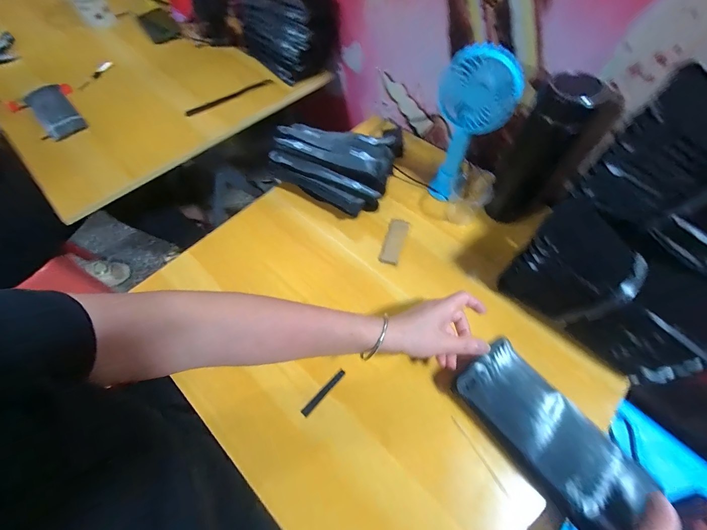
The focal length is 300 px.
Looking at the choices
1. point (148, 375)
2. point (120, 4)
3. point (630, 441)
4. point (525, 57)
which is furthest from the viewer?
point (120, 4)

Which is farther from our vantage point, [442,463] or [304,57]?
[304,57]

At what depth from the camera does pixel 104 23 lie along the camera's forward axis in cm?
102.9

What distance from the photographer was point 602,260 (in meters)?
0.410

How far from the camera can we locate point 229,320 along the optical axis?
0.301 meters

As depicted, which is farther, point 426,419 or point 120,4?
point 120,4

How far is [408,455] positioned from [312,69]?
75.9 cm

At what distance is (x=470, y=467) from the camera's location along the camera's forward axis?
1.113 ft

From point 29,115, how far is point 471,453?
1.210 metres

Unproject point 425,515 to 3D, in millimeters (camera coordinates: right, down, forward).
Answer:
(76, 266, 318)

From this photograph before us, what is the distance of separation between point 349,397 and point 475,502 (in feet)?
0.568

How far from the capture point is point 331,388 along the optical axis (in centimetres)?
38.6

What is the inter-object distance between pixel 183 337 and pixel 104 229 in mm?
1069

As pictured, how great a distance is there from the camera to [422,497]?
0.326m

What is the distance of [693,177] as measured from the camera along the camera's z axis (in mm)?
326

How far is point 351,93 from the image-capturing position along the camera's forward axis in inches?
33.62

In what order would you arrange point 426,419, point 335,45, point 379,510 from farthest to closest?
point 335,45
point 426,419
point 379,510

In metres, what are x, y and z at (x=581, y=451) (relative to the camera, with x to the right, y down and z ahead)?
(0.237, 0.194, 0.311)

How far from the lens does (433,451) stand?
346 millimetres

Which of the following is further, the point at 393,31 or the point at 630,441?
the point at 393,31

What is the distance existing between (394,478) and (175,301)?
0.984 feet

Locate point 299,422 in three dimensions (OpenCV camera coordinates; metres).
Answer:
(-0.066, 0.194, 0.368)

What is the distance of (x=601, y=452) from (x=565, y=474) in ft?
0.164
